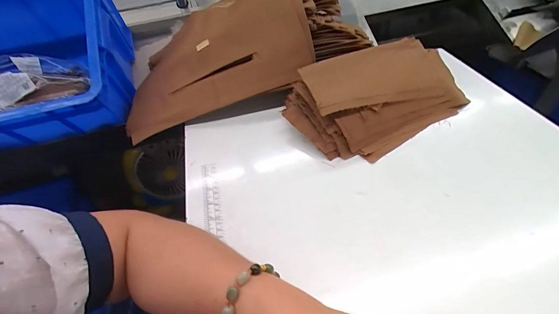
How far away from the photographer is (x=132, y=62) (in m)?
0.704

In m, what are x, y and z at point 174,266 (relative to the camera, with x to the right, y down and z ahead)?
(-0.096, 0.100, 0.267)

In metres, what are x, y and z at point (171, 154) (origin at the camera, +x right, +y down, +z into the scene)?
(-0.282, -0.006, 0.766)

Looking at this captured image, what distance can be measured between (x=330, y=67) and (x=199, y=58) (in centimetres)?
25.1

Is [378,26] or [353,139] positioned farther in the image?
[378,26]

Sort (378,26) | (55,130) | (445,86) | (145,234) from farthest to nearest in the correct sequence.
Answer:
(378,26) > (55,130) > (445,86) > (145,234)

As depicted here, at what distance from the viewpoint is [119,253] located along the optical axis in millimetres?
280

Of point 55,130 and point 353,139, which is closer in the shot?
point 353,139

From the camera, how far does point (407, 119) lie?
17.52 inches

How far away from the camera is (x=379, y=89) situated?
1.399 ft

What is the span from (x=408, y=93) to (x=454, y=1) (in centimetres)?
65.2

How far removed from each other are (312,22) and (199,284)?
1.496 ft

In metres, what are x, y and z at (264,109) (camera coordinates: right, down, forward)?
(-0.026, -0.084, 0.517)

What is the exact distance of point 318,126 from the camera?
1.437ft

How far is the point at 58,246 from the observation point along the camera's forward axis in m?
0.237

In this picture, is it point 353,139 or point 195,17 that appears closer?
point 353,139

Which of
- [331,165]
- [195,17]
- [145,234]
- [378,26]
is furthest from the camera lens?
[378,26]

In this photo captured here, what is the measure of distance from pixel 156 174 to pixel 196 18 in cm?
41.4

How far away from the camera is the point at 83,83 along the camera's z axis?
1.861 feet

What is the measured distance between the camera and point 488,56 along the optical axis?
1168mm

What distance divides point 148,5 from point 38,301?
778mm

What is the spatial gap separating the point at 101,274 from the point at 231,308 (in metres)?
0.133

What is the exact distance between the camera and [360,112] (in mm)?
420
